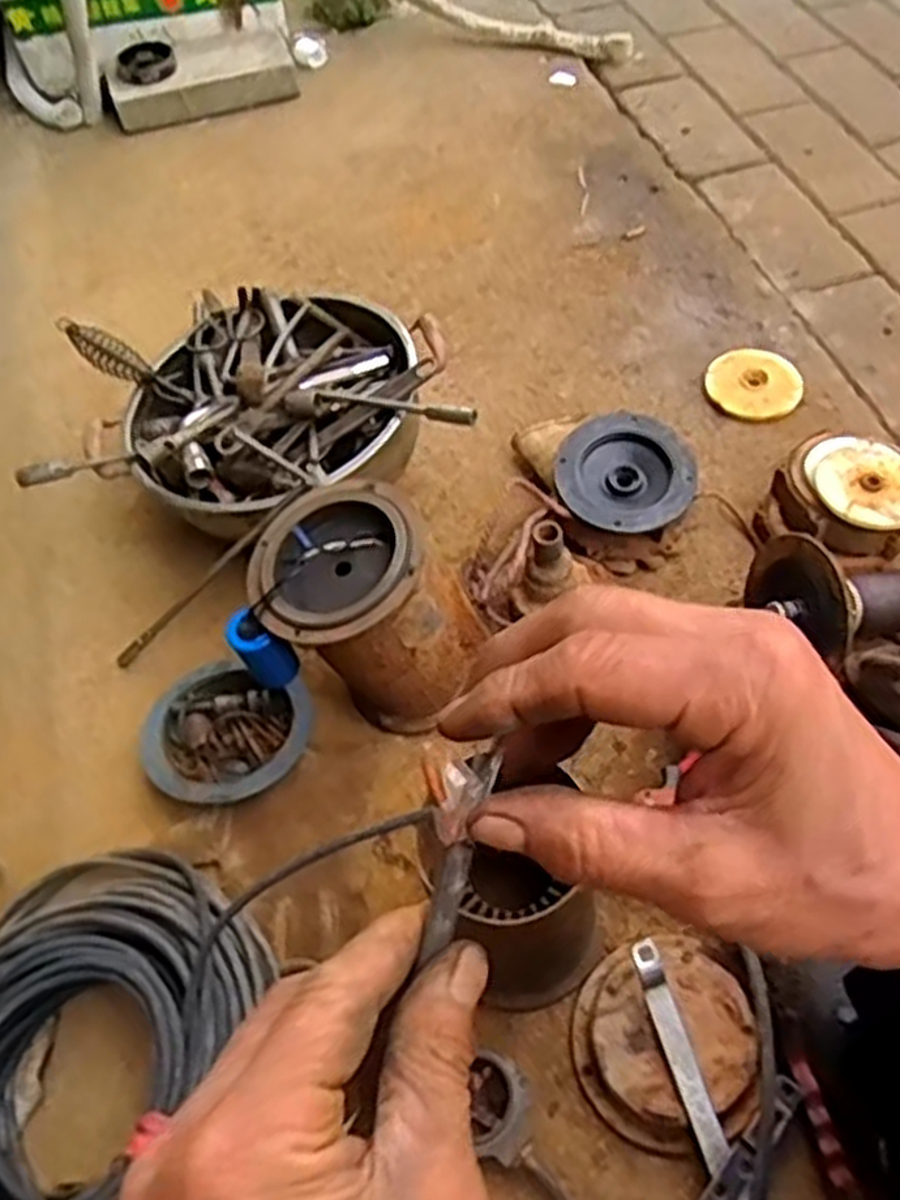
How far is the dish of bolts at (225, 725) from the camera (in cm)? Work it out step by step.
Endpoints: (139, 734), (311, 733)
True size ~ 15.5 cm
Size in the image = sqrt((311 - 139)**2 + (734 - 733)**2) = 172 px
Focal length ~ 970 px
Distance from the camera = focal length * true size / size in the image = 970 * 15.5 / 172 = 87.4 cm
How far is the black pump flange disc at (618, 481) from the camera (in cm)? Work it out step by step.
Endpoints: (554, 472), (698, 472)
True size ~ 14.5 cm
Size in the image = 698 - 554 = 144 px
Distance from the camera = focal length * true size / size in the image = 970 * 14.5 / 144 = 97.7 cm
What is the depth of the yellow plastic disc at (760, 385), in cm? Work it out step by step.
Endpoints: (702, 386), (805, 386)
True size ~ 11.9 cm
Size in the image = 805 - 702 = 103 px
Distance from the camera = focal length * true size / size in the image = 970 * 11.9 / 103 = 112.1 cm
